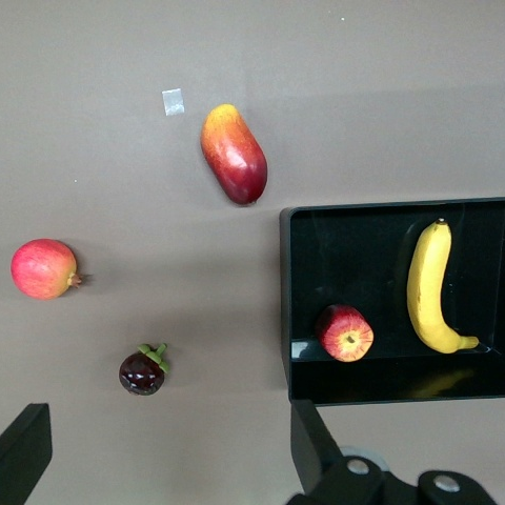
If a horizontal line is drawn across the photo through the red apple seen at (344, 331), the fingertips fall below it.
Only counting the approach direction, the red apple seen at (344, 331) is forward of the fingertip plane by 33.8 centimeters.
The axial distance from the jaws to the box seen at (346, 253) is 38.9 centimeters.
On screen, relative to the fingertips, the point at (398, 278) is higher.
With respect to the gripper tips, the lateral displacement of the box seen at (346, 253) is 20.9 centimeters right.
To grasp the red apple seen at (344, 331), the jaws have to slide right.
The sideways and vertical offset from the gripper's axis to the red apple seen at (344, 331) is 19.1 centimeters right and 6.1 centimeters down.
